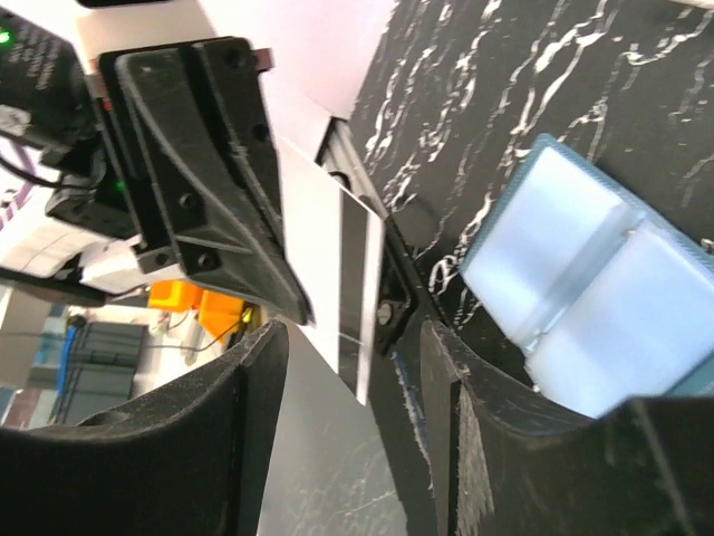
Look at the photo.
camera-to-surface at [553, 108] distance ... 0.299 m
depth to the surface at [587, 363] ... 0.225 m
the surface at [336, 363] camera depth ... 0.180 m
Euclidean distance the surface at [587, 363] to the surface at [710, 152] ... 0.107 m
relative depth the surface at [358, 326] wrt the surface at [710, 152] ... -0.048 m
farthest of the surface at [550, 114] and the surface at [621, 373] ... the surface at [550, 114]
